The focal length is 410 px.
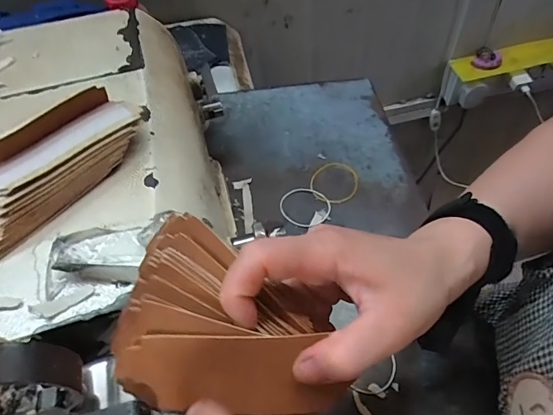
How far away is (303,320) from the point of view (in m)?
0.21

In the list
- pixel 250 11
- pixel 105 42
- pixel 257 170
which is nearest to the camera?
pixel 105 42

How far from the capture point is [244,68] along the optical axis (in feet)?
1.96

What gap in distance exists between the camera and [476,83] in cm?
77.1

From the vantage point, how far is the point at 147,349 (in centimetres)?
20.0

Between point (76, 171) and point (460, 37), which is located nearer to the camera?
point (76, 171)

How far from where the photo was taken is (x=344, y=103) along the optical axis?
0.52 metres

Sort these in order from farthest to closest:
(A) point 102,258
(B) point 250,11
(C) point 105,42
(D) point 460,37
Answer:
(D) point 460,37 → (B) point 250,11 → (C) point 105,42 → (A) point 102,258

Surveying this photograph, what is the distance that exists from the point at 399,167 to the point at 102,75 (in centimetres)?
30.7

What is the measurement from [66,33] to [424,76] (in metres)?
0.66

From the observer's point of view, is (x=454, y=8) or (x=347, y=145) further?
(x=454, y=8)

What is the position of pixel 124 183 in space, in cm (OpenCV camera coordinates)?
(-10.3, -1.6, 29.1)

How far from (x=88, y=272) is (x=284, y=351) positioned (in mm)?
125

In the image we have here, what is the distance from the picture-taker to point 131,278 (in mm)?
246

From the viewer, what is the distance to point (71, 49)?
1.297 ft

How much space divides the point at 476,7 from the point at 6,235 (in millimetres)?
815

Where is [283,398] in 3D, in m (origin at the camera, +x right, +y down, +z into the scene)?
(0.004, 0.092, 0.200)

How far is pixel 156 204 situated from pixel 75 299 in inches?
2.92

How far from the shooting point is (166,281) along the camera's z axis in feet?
0.72

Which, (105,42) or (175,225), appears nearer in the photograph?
(175,225)

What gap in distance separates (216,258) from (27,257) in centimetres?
12.5

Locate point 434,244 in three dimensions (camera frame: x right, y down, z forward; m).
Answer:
(0.092, 0.022, 0.235)

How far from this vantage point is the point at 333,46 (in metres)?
0.84
